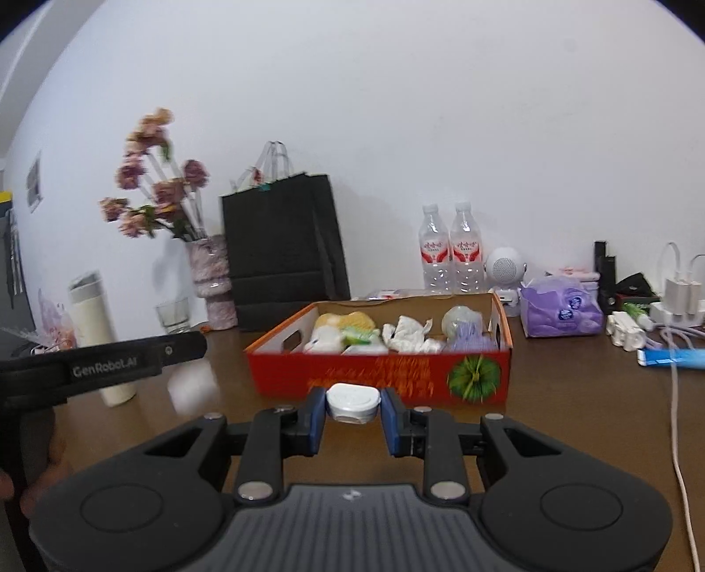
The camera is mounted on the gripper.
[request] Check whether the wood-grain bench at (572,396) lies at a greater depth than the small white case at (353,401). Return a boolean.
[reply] True
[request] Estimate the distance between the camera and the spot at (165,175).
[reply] 832 mm.
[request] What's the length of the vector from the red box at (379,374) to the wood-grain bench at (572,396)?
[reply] 232 mm.
